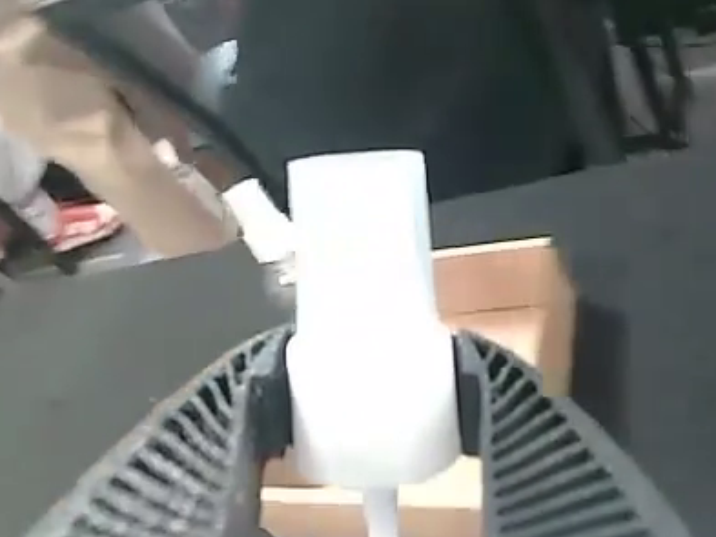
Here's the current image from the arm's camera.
how far away is the spot at (68, 386) from the camera in this shot
1) 62.9 cm
2) 34.1 cm
3) 18.4 cm
1

I want to know how far the spot at (518, 463) is from the camera.
1) 10.1 cm
2) 2.4 cm
3) 4.9 cm
4) 21.0 cm
1

Roughly how far is the spot at (518, 463) from the spot at (241, 201) in the actual scene?
1) 19.5 cm
2) 5.8 cm
3) 10.6 cm
4) 35.9 cm
4

I'd like the distance from the camera to the spot at (241, 201).
1) 78.5 cm
2) 243.2 cm
3) 138.1 cm
4) 44.6 cm
4

Of the spot at (285, 57) and the spot at (113, 506), is the latter farther from the camera?
1) No
2) Yes
1

Who's farther from the camera here, the spot at (518, 199) or the spot at (398, 301)?
1) the spot at (518, 199)
2) the spot at (398, 301)
1

How much distance lies between the spot at (285, 57) and the spot at (113, 506), point to point?
1) 213.5 cm
2) 33.1 cm
3) 114.7 cm
4) 61.6 cm
4

